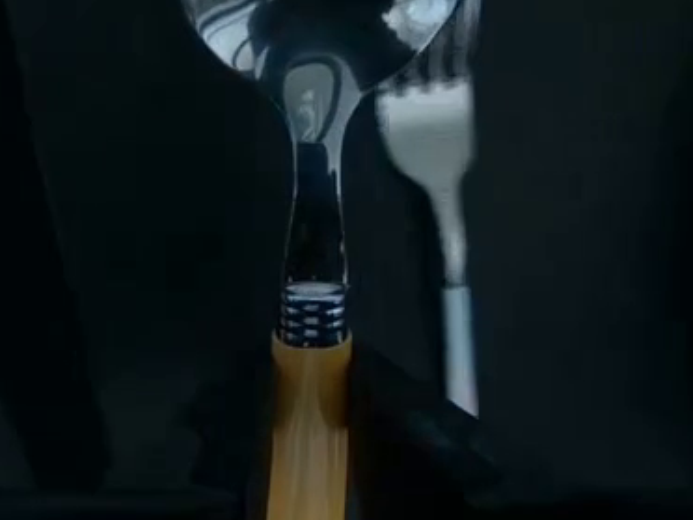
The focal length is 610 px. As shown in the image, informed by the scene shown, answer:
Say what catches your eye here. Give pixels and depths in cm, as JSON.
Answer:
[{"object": "spoon", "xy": [310, 45], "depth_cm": 8.6}]

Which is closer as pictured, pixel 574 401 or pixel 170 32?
pixel 170 32

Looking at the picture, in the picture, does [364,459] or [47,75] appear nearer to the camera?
[364,459]

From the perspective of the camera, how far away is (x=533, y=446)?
0.563 feet

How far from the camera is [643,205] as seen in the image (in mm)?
166

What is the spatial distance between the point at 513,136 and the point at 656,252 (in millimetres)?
54

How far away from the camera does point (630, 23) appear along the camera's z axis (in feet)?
0.51

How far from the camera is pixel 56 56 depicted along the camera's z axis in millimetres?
110

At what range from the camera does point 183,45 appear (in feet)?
0.39

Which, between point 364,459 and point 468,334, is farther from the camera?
point 468,334

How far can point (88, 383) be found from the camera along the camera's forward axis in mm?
124

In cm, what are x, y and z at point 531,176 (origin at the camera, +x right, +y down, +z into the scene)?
(4.4, -2.0, 15.4)

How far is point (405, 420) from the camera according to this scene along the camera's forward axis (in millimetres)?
77

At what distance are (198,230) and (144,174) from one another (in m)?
0.02

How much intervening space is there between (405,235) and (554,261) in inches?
1.69

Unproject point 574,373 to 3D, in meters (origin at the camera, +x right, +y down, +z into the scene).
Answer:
(0.060, 0.031, 0.171)

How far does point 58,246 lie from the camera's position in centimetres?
11.6
